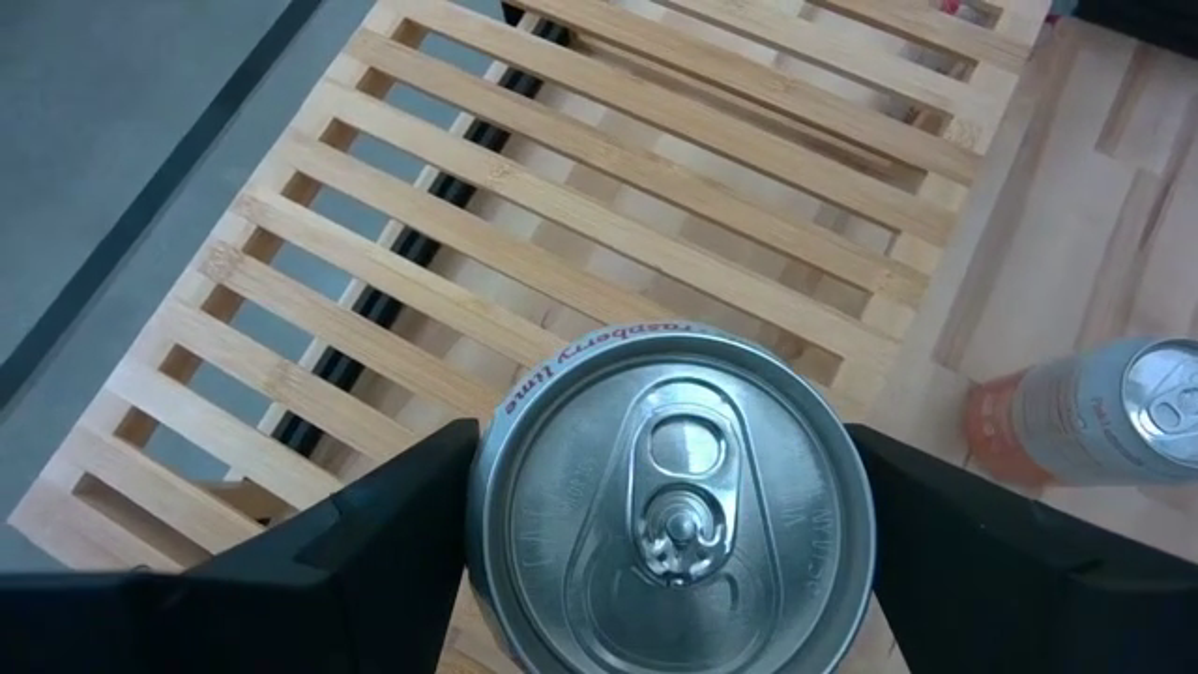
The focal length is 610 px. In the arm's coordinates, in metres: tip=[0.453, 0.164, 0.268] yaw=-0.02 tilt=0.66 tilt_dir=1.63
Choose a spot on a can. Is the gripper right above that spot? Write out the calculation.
Can: at (676, 497)
Going straight down, the gripper lands at: (660, 448)
Offset right in the image ≈ 0.002 m
Offset up in the image ≈ -0.009 m
Image right, in the arm's axes = (cos(yaw), sin(yaw)) = (cos(-0.02), sin(-0.02)) = (1.000, -0.020)
Image up, in the arm's axes = (-sin(yaw), cos(yaw)) = (0.020, 1.000)
Move = offset right × image right + offset up × image up = 0.002 × (1.000, -0.020) + (-0.009) × (0.020, 1.000) = (0.002, -0.009) m
Target = tip + move = (0.453, 0.164) + (0.002, -0.009) = (0.455, 0.155) m
Distance to move = √(0.002² + (-0.009)²) = 0.009 m
Lined up (within 0.02 m)? 0.009 < 0.02, so yes
